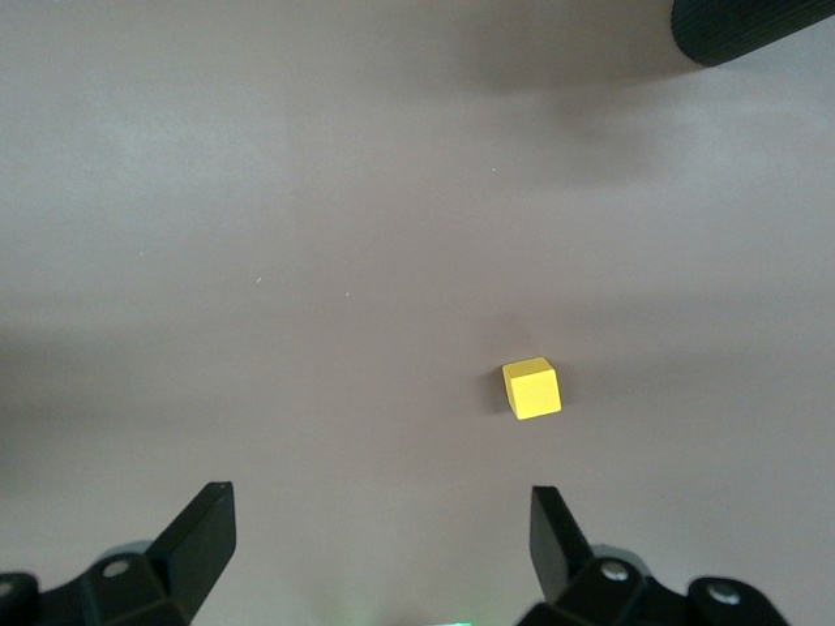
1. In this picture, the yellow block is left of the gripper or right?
right
